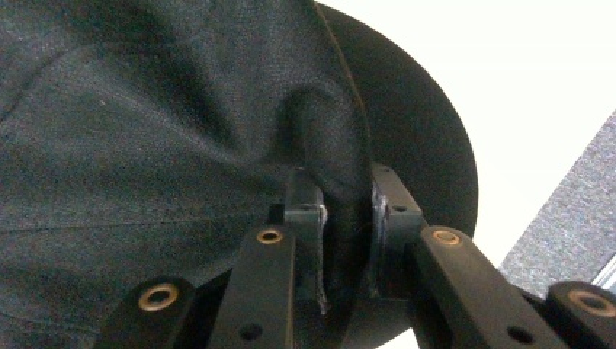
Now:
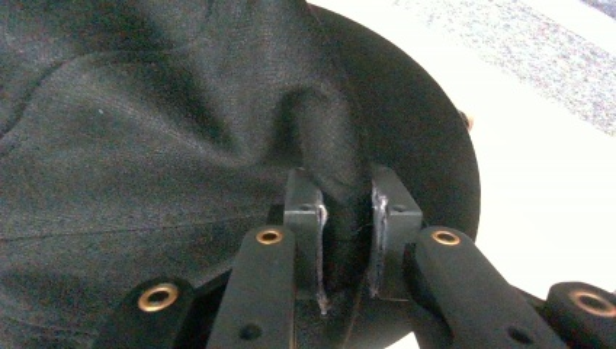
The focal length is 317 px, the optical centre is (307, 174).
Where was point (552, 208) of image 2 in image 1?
[517, 21]
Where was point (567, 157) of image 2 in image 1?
out of view
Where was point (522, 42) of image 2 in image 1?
out of view
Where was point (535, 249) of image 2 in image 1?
[489, 88]
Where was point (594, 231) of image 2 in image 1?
[577, 52]
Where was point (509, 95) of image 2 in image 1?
out of view
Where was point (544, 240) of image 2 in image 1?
[502, 73]
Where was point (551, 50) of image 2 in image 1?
out of view
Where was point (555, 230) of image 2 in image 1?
[520, 56]
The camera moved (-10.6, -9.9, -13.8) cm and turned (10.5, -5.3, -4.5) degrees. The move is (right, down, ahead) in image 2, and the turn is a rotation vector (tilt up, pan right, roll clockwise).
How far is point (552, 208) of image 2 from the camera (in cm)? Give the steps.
Same point in image 1: (517, 21)
Lens distortion: small
Corrected for the turn = (517, 21) rotated by (-10.5, 5.3, 4.5) degrees = (556, 97)
Shift in y = 97 - 208 = -111 px
Pixels from centre = 97 - 174 = -77 px
Depth = (focal length * move down - pixels from centre * move ahead) / shift = (317 * (-9.9) - (-77) * (-13.8)) / (-111) = (-3138.3 - 1062.6) / (-111) = -4200.9 / (-111) = 37.8 cm
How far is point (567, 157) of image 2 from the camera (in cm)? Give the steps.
Same point in image 1: out of view, so can't triangulate
Estimated depth ≈ 37.8 cm
